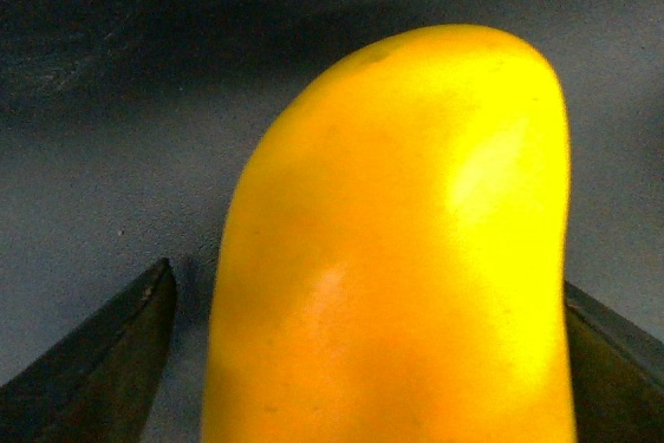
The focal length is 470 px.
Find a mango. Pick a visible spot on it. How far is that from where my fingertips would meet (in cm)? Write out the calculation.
Where the fingertips would meet: at (335, 271), depth ≈ 10.0 cm
Mango: at (392, 254), depth ≈ 6.7 cm
Forward = object depth − fingertip depth = 6.7 − 10.0 = -3.3 cm
Right of the fingertips ≈ 0.6 cm
Down from the fingertips ≈ -1.0 cm
Total distance = √(forward² + right² + down²) = √((-3.3)² + 0.6² + (-1.0)²) = 3.5 cm
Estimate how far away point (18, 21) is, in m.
0.111
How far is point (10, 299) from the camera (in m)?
0.107
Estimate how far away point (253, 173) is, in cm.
7.9
